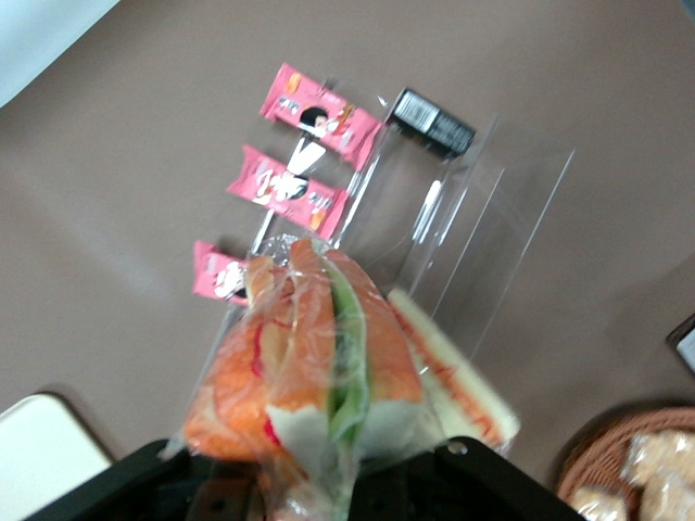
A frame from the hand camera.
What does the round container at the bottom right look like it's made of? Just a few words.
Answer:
Woven brown wicker
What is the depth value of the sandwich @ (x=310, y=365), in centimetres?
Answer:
About 10.4 cm.
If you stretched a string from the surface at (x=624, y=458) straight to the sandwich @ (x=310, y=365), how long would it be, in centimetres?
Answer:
That's roughly 59.7 cm.
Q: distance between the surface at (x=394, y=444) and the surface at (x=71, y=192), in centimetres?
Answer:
I'd say 54.6 cm.
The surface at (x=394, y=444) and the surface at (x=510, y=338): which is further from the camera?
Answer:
It's the surface at (x=510, y=338).
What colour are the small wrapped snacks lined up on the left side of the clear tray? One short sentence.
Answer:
The wrappers are pink.
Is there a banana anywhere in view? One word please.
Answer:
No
